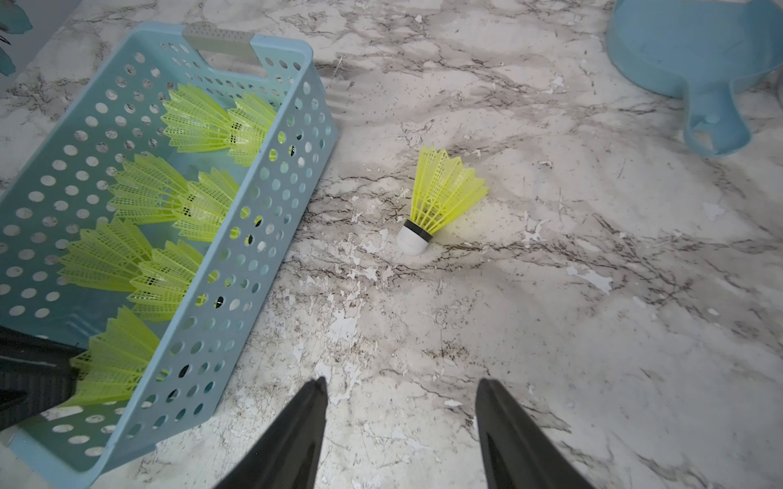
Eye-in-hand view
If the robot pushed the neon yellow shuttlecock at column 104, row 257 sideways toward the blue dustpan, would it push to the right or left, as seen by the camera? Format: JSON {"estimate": "right"}
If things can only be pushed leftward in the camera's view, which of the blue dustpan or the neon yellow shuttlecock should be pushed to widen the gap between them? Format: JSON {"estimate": "the neon yellow shuttlecock"}
